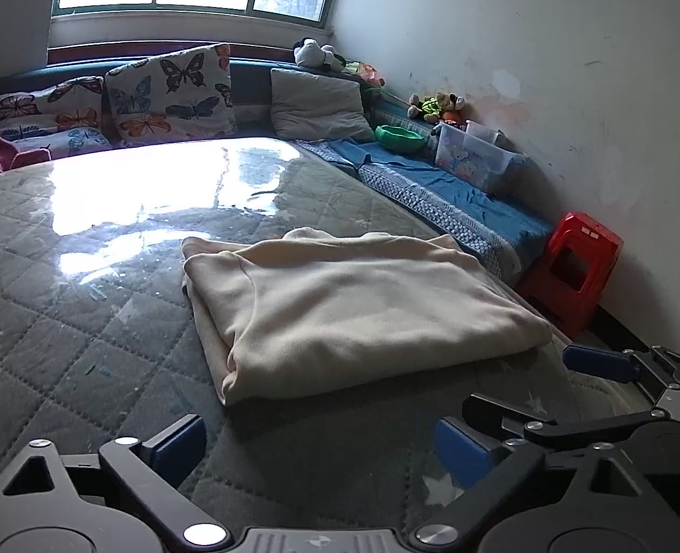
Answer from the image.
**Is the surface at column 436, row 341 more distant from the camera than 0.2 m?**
yes

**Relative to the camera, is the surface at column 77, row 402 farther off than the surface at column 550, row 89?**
no

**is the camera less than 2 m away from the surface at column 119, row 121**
yes

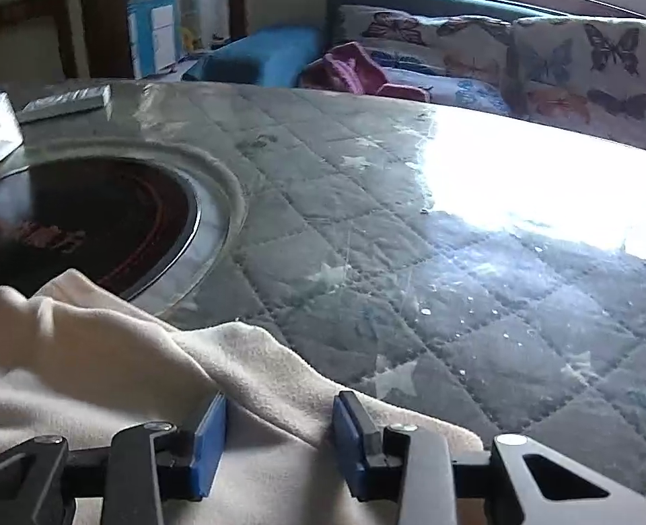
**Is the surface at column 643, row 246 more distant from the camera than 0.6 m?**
no

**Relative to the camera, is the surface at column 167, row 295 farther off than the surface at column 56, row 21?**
no

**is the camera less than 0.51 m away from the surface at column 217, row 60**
no

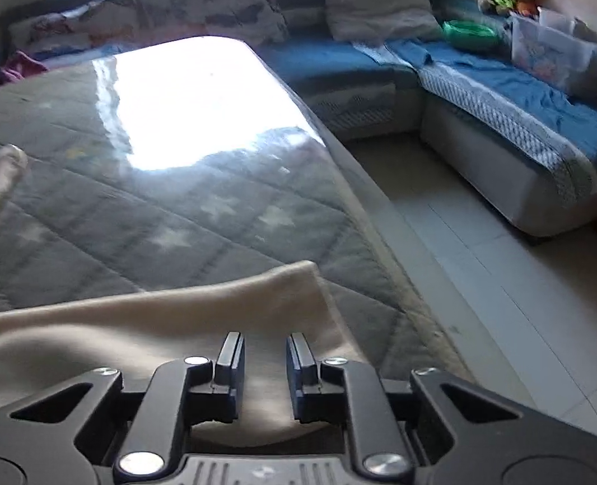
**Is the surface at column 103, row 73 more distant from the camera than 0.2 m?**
yes

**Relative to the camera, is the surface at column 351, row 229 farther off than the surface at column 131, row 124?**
no

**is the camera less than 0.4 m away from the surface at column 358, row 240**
yes

